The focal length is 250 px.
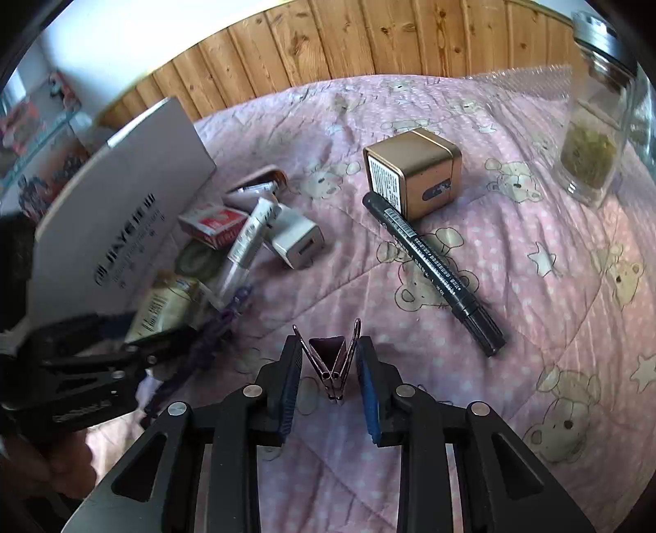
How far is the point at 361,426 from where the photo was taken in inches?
4.18

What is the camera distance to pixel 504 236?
0.457 ft

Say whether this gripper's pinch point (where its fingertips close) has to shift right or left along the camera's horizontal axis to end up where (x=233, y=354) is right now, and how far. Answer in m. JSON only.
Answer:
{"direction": "left", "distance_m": 0.059}

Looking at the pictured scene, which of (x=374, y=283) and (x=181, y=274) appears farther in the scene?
(x=181, y=274)

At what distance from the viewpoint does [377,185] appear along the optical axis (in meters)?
0.170

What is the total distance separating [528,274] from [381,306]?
0.100 meters

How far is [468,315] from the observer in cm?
11.4

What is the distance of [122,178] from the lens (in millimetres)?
171

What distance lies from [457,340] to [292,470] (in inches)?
4.25

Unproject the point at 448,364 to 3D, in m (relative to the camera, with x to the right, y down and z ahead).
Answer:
(0.061, 0.044, 0.112)

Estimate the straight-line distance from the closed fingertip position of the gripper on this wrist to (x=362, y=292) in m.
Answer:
0.038

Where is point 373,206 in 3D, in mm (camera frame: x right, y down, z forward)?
(32, -50, 169)

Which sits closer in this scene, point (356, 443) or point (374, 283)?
point (356, 443)

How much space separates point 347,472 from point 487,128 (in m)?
0.342

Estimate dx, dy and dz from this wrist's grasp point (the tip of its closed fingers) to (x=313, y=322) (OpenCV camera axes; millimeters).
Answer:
(-9, -11, 14)

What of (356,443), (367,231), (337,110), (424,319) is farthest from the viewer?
(337,110)

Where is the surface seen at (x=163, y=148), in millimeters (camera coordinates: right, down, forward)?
(-179, -141, 206)

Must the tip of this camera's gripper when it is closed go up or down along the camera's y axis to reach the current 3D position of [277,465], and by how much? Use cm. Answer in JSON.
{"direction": "down", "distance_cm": 6.1}

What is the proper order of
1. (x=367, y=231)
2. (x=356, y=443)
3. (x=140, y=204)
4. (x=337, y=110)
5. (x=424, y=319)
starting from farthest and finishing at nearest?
(x=337, y=110)
(x=140, y=204)
(x=367, y=231)
(x=424, y=319)
(x=356, y=443)

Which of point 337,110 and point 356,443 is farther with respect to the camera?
point 337,110

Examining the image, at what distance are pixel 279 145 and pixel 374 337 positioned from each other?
255 millimetres

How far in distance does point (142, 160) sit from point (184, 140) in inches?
2.45

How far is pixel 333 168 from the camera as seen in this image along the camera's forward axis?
0.717ft

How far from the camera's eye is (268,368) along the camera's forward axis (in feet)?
0.308

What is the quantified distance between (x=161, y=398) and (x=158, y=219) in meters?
0.185

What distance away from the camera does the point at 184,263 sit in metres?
0.190

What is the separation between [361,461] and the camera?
0.096m
